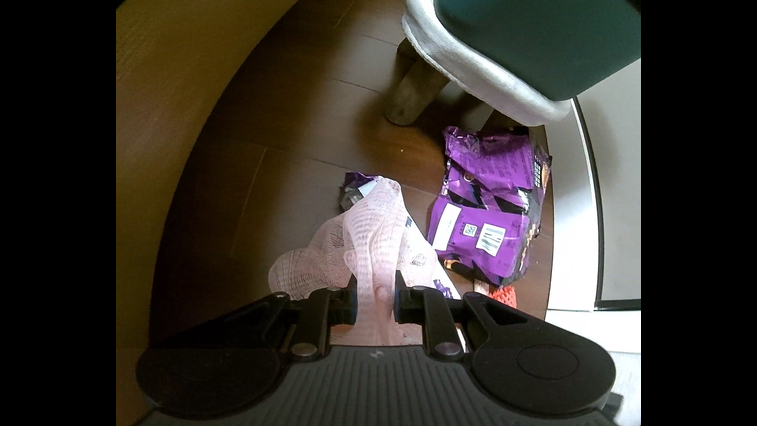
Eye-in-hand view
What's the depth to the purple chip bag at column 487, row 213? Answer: Roughly 11 inches.
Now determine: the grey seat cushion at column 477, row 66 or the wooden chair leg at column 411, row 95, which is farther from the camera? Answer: The wooden chair leg.
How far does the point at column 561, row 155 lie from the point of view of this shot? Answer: Roughly 15 inches.
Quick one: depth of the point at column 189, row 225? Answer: Roughly 9 inches.
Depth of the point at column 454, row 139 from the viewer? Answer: Roughly 12 inches.
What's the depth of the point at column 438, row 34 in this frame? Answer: Roughly 7 inches.
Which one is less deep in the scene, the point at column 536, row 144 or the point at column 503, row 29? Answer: The point at column 503, row 29.
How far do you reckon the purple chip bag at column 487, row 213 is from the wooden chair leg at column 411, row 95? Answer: Roughly 7 inches.
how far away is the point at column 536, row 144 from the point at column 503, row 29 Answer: Roughly 8 inches.
